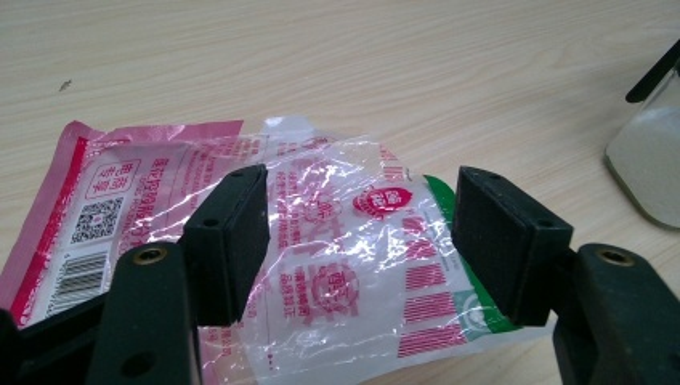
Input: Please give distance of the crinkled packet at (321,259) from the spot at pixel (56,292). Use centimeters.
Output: 11.0 cm
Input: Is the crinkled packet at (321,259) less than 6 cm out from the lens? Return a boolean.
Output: false
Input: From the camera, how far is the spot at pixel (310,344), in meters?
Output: 0.135 m
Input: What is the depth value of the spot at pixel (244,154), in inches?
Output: 7.4 in
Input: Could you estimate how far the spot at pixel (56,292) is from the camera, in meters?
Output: 0.143 m
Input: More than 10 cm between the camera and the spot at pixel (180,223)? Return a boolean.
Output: true
